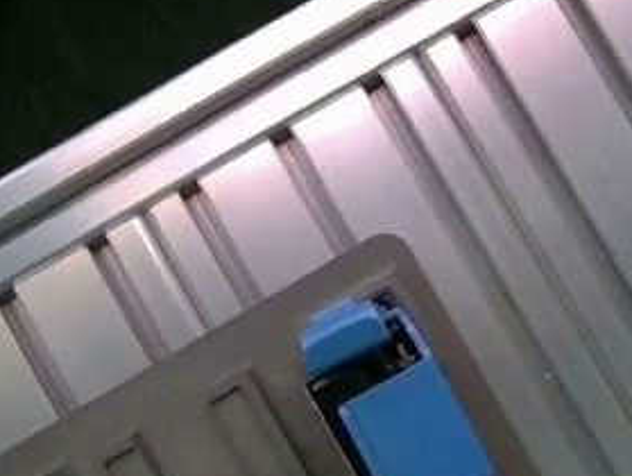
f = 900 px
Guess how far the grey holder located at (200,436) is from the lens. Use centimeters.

~32.4 cm

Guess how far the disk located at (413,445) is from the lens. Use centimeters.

~17.1 cm

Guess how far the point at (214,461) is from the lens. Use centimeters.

~32.3 cm

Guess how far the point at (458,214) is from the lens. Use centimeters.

~33.1 cm

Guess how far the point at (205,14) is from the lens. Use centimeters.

~116.5 cm

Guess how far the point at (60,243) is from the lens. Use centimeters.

~34.0 cm

